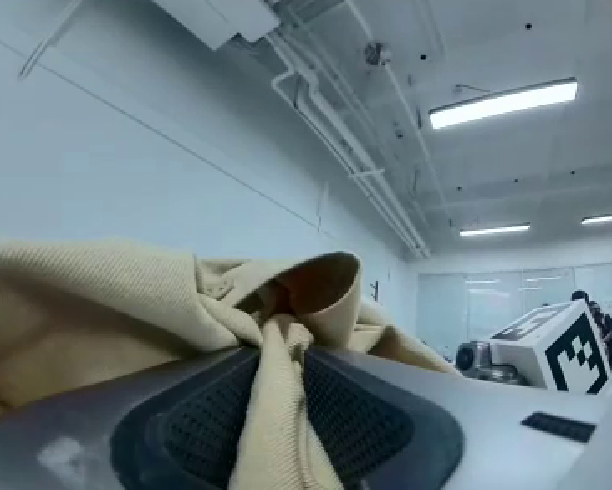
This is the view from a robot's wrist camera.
Prompt: Find how much deeper pixel (422, 326) is than pixel (126, 233) in this image.
[A] 6.7 m
[B] 20.6 m
[C] 3.8 m
[D] 11.8 m
Response: [C]

